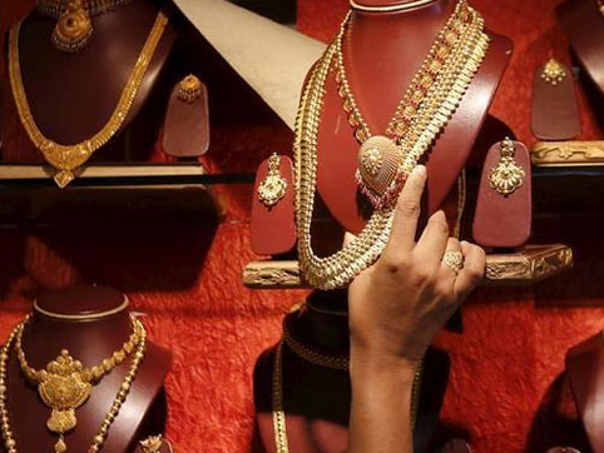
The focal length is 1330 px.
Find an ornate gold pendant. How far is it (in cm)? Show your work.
Position in the image: (377, 167)
Opposite edges: (374, 205), (382, 135)
Apparent size = sqrt((382 - 374)^2 + (205 - 135)^2) = 70 px
Real size: about 5.9 cm
Depth = focal length * real size / apparent size = 1330 * 5.9 / 70 = 112.1 cm
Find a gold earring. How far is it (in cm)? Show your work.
Position in the image: (506, 170)
Opposite edges: (505, 195), (508, 138)
Apparent size = sqrt((508 - 505)^2 + (195 - 138)^2) = 57 px
Real size: about 4.9 cm
Depth = focal length * real size / apparent size = 1330 * 4.9 / 57 = 114.3 cm
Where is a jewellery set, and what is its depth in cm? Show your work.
Position in the image: (381, 150)
Opposite edges: (301, 273), (464, 0)
Apparent size = sqrt((464 - 301)^2 + (273 - 0)^2) = 318 px
Real size: about 27.2 cm
Depth = focal length * real size / apparent size = 1330 * 27.2 / 318 = 113.8 cm
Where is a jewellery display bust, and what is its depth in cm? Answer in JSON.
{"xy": [385, 85], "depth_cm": 116.6}
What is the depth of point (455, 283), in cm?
105.4
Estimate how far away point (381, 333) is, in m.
1.043
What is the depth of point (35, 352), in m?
1.287
